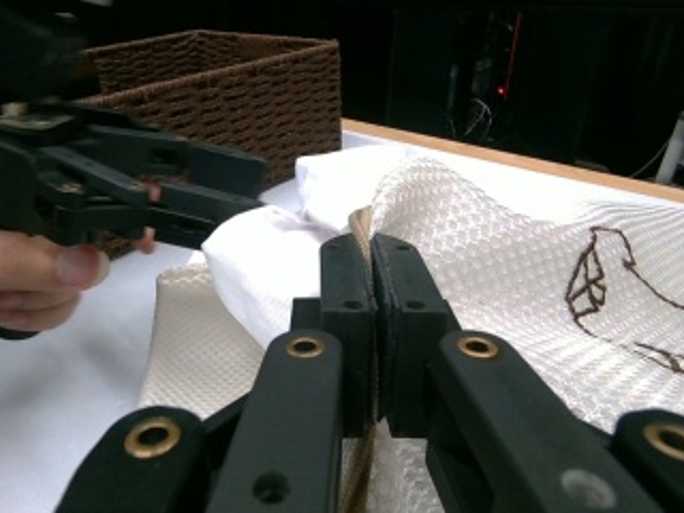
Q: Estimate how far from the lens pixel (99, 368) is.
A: about 26.7 centimetres
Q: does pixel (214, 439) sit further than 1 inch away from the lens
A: yes
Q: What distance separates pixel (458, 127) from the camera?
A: about 186.4 centimetres
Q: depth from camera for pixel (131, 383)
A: about 25.7 centimetres
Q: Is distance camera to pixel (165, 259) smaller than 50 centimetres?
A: yes
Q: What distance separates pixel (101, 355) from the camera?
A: about 27.5 centimetres
